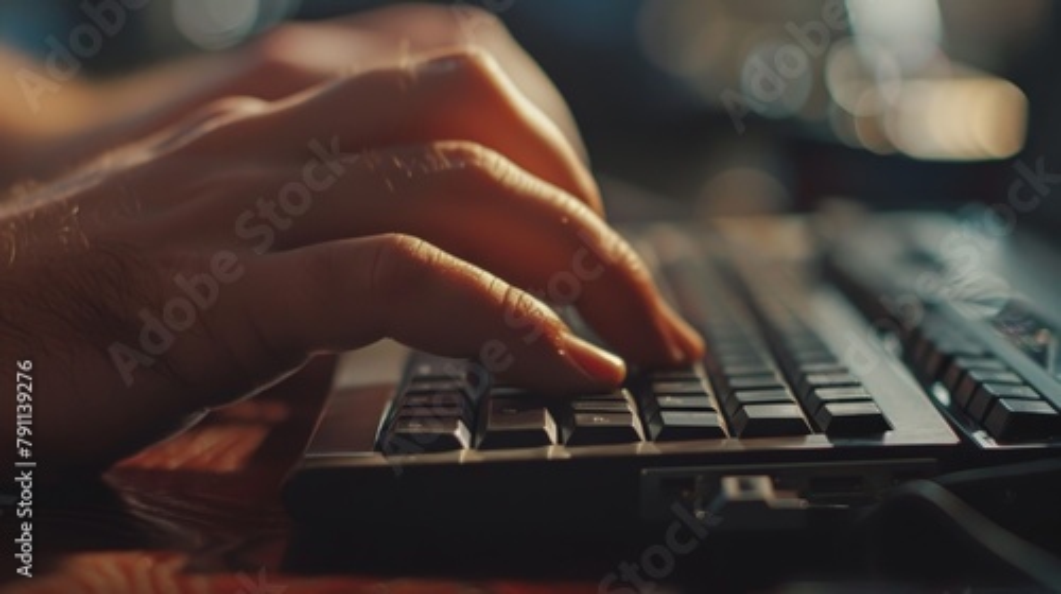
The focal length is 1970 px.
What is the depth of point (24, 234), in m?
0.48
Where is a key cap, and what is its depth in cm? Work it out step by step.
Position in the image: (427, 435)
Edges: (387, 440), (470, 433)
Size in the image = sqrt((470 - 387)^2 + (440 - 433)^2) = 83 px
Real size: about 1.8 cm
Distance = focal length * real size / size in the image = 1970 * 1.8 / 83 = 42.7 cm
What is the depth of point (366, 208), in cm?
47.5
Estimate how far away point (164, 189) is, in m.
0.49
